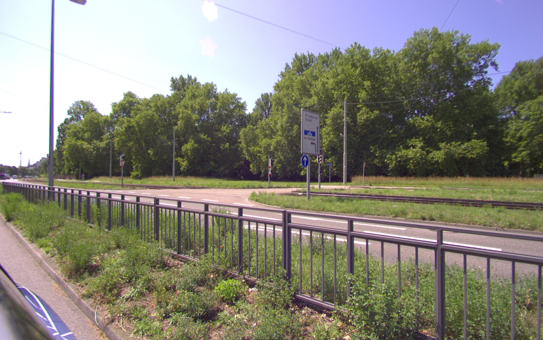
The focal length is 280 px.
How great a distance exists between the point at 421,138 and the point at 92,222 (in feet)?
134

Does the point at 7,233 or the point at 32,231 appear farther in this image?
the point at 7,233

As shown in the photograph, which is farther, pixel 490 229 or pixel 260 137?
pixel 260 137

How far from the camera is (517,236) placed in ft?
25.1

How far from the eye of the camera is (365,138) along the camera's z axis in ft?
145

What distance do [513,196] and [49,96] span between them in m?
23.6

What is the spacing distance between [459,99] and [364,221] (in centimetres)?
4218

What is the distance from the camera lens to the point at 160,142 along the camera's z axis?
65157mm

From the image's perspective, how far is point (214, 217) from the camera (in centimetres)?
1047

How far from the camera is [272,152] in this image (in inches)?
1943

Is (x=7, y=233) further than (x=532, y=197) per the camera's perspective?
No

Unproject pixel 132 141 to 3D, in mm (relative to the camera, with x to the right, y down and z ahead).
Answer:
(-31895, -6412, 66861)

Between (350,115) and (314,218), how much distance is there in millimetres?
40523

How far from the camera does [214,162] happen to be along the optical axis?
6716 cm

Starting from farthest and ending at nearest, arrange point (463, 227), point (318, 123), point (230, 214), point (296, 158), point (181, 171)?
point (181, 171)
point (296, 158)
point (318, 123)
point (230, 214)
point (463, 227)

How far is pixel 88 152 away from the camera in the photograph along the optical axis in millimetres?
78873

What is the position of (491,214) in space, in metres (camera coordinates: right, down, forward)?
(7.19, 1.41, 9.07)

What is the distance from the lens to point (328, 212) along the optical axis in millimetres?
11842

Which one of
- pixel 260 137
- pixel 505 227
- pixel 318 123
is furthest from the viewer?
pixel 260 137

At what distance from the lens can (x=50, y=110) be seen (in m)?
11.3

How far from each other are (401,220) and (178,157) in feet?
205

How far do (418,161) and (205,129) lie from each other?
45.3m

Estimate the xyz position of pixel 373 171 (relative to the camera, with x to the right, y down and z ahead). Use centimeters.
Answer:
(1535, 31, 4087)
